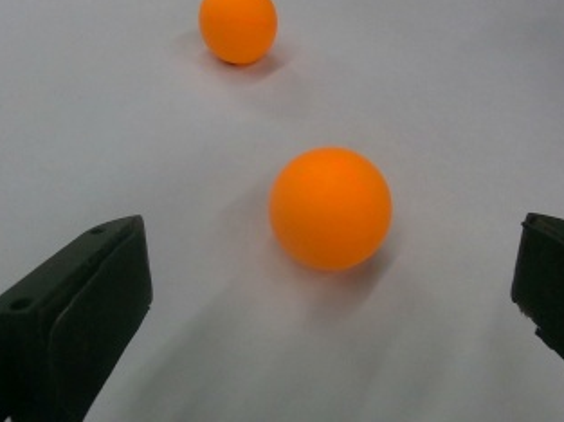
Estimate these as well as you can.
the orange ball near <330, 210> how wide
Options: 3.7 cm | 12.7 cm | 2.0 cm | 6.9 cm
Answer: 3.7 cm
